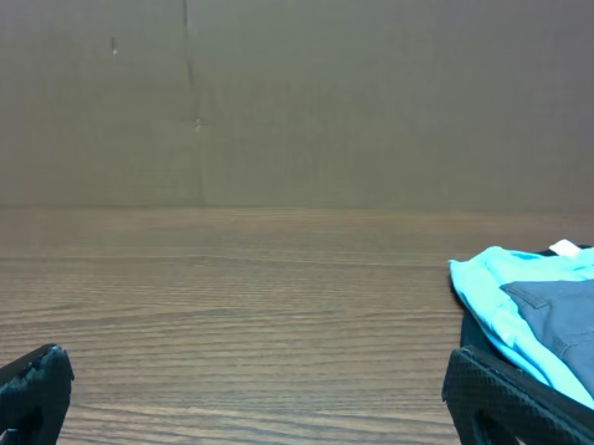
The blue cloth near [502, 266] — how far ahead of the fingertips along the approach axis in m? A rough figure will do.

about 0.31 m

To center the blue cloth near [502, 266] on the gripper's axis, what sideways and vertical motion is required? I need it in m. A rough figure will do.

0.27 m to the right, then 0.16 m down

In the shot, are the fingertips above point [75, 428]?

yes

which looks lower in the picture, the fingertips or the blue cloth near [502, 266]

the fingertips

